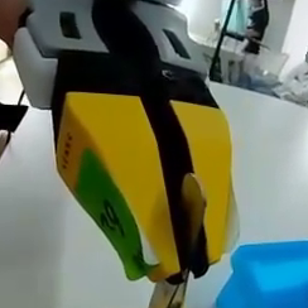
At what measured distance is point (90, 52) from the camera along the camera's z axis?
7.9 cm

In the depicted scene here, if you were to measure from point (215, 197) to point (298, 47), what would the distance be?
4.391 meters

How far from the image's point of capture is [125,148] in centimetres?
6.4

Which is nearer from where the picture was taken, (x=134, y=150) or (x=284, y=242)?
(x=134, y=150)

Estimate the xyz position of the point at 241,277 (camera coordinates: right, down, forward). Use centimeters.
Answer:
(4.9, 6.7, 13.0)

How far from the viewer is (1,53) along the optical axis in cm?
347.3

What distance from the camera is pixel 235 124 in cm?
48.2

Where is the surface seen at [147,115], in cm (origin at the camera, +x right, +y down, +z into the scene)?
(-0.2, -1.1, 7.4)

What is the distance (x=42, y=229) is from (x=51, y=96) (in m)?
0.145

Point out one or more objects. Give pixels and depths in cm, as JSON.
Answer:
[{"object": "tweezers", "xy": [169, 306], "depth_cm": 7.1}]

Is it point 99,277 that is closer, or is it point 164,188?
point 164,188

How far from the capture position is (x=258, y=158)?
0.373 m

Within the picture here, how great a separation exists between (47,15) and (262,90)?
223.3 centimetres

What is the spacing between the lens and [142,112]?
0.072 metres

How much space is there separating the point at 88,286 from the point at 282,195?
9.93 inches

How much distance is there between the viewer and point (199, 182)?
0.196ft

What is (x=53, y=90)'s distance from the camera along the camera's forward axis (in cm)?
7.6

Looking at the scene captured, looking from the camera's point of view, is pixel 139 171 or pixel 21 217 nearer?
pixel 139 171
